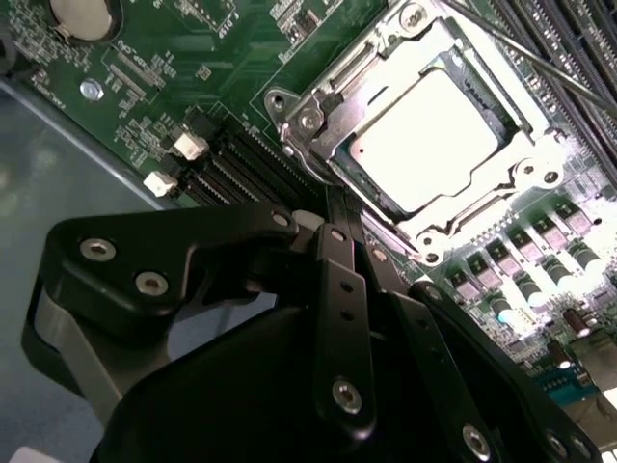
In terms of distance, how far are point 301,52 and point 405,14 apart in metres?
0.036

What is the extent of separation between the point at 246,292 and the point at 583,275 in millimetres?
155

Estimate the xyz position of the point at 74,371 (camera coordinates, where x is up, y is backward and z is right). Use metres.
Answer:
(-0.027, -0.071, -0.044)

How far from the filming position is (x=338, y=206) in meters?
0.143

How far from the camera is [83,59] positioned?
13.6 centimetres

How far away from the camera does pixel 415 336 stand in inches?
3.44

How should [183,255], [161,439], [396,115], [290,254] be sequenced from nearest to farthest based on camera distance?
[161,439] < [183,255] < [290,254] < [396,115]

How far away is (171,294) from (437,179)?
108 millimetres

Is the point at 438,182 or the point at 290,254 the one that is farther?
the point at 438,182

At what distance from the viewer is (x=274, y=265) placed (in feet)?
0.361

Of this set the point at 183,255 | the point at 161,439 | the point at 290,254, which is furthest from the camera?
the point at 290,254

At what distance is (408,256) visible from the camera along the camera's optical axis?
168 mm

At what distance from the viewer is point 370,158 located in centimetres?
14.0

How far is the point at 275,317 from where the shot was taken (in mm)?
87

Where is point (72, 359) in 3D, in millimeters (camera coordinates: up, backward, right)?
(-25, -71, -44)

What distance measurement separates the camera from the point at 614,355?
17.4cm

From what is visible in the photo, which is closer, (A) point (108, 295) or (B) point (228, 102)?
(A) point (108, 295)

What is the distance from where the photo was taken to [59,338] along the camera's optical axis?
0.239 ft

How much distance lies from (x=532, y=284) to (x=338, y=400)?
14.6 cm

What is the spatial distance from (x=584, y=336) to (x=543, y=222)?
74mm

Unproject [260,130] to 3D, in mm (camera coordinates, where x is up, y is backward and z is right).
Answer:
(37, -146, -18)

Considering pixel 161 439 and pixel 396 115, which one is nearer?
pixel 161 439

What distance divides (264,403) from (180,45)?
0.396 feet
